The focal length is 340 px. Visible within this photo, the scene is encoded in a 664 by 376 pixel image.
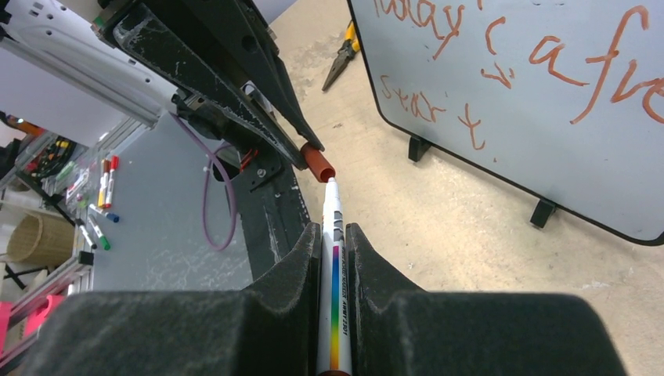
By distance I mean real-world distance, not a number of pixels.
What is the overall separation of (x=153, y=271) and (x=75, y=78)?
405 mm

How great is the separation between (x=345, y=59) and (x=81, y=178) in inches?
27.23

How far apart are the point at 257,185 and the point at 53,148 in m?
1.07

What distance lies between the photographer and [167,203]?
0.64 meters

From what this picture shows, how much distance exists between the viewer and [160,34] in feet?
0.52

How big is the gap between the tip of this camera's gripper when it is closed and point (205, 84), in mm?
116

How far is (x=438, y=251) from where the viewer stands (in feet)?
1.20

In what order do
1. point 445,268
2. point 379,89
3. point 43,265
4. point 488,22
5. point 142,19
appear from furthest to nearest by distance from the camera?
point 43,265 → point 379,89 → point 445,268 → point 488,22 → point 142,19

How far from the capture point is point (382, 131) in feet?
1.49

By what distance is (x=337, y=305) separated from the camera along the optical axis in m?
0.10

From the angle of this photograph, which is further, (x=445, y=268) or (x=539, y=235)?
(x=445, y=268)

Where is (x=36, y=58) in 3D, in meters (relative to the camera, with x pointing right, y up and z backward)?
(-0.535, 0.238, -0.596)

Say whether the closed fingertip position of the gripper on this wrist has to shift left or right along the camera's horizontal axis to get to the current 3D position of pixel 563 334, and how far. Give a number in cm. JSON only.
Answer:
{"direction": "right", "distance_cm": 2.3}

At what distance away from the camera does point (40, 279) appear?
7.015 ft

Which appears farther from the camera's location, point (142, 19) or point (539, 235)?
point (539, 235)

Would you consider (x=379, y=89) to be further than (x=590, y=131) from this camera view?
Yes

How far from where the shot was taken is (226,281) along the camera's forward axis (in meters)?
0.49

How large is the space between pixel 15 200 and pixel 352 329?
303.6 cm

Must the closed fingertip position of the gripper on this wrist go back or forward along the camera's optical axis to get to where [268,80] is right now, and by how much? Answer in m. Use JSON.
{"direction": "forward", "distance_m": 0.046}

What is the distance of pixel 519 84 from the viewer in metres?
0.25

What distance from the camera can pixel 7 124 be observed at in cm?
135.1

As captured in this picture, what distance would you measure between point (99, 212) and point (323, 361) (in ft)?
2.75

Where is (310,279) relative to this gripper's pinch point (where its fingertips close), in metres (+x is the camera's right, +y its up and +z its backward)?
(-0.007, -0.002, 0.038)

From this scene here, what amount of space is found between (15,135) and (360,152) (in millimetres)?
1654

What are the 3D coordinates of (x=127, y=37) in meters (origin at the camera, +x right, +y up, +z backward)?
(-0.096, 0.071, -0.153)

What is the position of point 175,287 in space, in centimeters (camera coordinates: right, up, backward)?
(-26.4, -15.3, -54.7)

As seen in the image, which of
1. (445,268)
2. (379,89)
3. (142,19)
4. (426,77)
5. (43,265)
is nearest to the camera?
(142,19)
